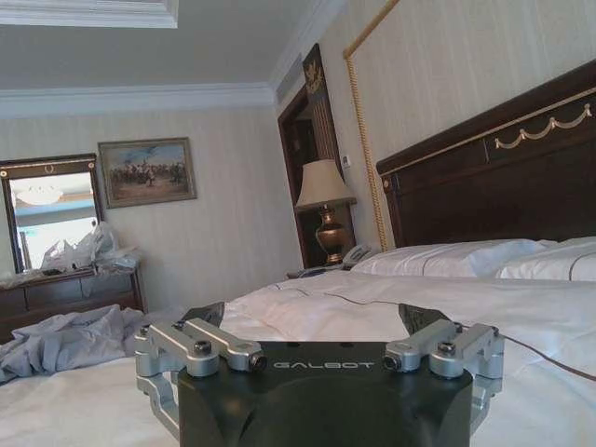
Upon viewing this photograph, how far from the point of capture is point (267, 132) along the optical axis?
3.87 m

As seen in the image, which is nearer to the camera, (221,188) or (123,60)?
(123,60)

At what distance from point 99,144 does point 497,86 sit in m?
3.21

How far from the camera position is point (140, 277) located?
3327mm

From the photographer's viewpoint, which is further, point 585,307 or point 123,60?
point 123,60

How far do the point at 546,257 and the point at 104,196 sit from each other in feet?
11.07

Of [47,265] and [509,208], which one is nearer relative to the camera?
[509,208]

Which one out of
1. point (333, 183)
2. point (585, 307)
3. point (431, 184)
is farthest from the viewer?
point (333, 183)

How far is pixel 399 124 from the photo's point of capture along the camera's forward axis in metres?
2.04

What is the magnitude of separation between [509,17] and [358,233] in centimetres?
159.5

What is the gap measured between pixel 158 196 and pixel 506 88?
294.7 centimetres

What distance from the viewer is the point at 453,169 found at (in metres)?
1.65

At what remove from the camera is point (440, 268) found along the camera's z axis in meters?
1.28

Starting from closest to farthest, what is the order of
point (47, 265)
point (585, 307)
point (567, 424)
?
point (567, 424) < point (585, 307) < point (47, 265)

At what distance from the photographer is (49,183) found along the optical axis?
3.13 m

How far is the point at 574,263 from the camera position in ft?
2.62

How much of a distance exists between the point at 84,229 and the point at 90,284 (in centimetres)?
65.4

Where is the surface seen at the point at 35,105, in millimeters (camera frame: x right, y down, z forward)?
(-2270, -1064, 3184)

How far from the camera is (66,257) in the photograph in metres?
2.88

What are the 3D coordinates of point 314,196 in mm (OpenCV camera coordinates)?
(140, -200, 2434)

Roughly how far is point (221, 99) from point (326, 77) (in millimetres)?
1405

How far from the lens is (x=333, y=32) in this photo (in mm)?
2557

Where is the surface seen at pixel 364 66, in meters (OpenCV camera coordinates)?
(0.447, -1.001, 2.272)
